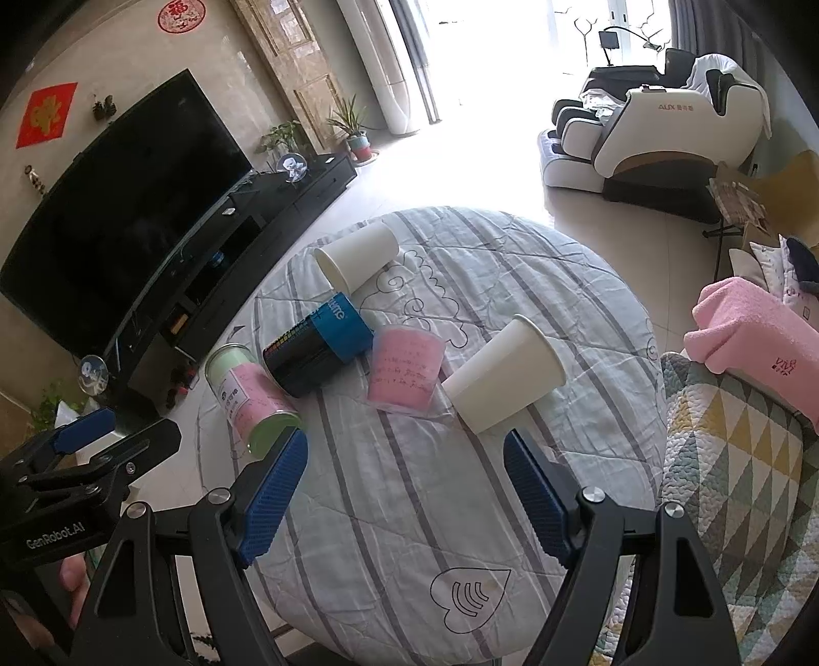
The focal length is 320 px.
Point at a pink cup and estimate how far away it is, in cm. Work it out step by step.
Pixel: (408, 357)
Endpoints: (397, 411), (412, 327)
Apparent size = √((412 - 397)² + (411 - 327)²) = 85 px
Real size ≈ 7.1 cm
Distance = focal length × real size / apparent size = 320 × 7.1 / 85 = 26.7 cm
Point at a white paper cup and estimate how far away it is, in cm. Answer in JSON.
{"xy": [518, 366], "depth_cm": 22.8}
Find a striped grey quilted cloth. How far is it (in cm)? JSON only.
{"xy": [405, 554], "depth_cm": 22.7}
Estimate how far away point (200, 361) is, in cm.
145.8
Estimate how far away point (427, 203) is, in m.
1.577
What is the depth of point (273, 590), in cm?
23.0
